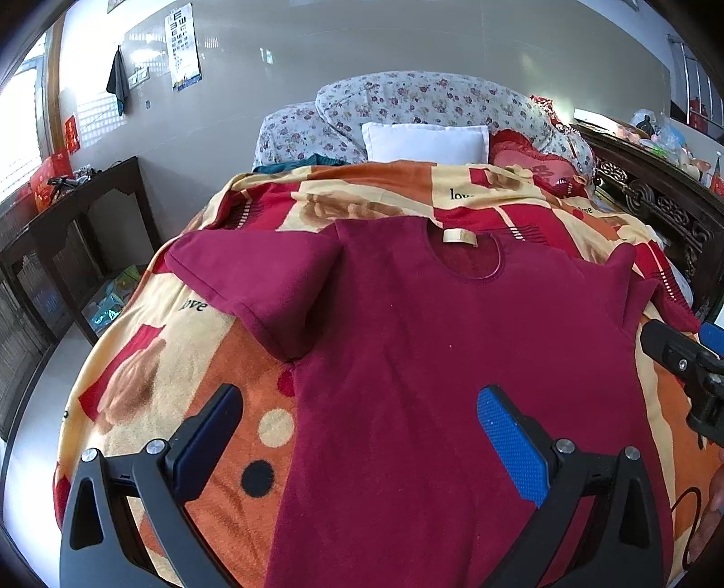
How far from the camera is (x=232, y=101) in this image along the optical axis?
0.950 m

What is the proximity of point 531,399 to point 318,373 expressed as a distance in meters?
0.192

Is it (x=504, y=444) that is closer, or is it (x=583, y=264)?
(x=504, y=444)

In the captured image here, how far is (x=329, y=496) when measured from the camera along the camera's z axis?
16.6 centimetres

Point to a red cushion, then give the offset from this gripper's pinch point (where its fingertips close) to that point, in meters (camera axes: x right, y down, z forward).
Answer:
(534, 163), offset (0.586, -0.509, 0.581)

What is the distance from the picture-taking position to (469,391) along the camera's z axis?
0.219 metres

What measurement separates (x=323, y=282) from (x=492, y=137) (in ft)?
2.856

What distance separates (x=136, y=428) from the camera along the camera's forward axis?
7.28 inches

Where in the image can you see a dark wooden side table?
(64, 224)

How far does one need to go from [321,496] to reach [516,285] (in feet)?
0.933

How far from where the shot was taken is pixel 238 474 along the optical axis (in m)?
0.181

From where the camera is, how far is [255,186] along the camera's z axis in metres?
0.493

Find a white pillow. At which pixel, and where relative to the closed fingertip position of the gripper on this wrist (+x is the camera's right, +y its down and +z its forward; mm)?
[425,139], offset (198, -532, 588)

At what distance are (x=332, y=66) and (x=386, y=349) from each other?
122.6 cm

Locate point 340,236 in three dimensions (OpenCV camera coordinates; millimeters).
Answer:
(-22, -77, 311)

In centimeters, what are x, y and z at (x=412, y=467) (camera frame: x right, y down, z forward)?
(3.9, 12.2, 18.0)

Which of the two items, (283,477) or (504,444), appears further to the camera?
(283,477)

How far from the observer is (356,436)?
20.2 cm

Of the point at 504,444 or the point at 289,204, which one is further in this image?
the point at 289,204

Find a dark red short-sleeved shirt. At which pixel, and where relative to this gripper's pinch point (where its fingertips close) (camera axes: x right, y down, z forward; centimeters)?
(429, 362), offset (6.2, 1.7, 10.9)

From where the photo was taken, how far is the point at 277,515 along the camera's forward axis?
0.159m
